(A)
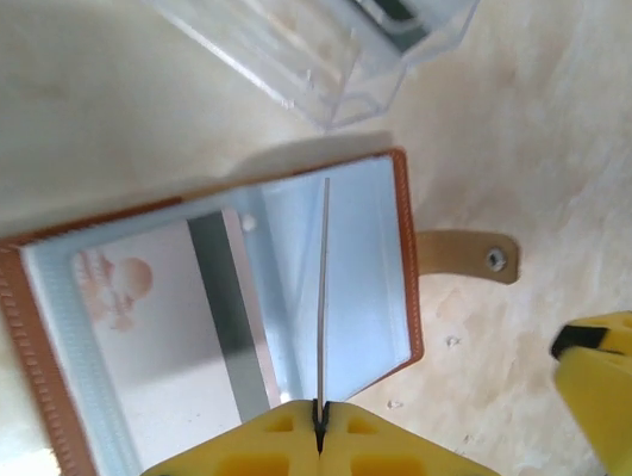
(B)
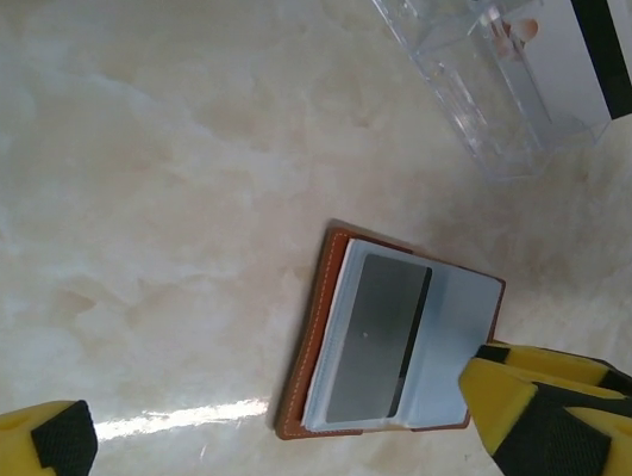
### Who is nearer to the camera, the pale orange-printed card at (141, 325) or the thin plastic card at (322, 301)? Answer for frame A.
the pale orange-printed card

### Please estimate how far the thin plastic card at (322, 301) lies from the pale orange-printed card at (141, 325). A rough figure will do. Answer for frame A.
roughly 7 cm

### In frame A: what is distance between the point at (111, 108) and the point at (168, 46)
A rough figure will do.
roughly 3 cm

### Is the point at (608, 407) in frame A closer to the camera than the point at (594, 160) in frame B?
yep

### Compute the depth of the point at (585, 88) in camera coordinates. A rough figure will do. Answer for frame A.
roughly 32 cm

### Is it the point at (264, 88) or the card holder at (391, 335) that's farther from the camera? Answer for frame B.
the card holder at (391, 335)

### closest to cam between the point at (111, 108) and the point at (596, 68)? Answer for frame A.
the point at (111, 108)

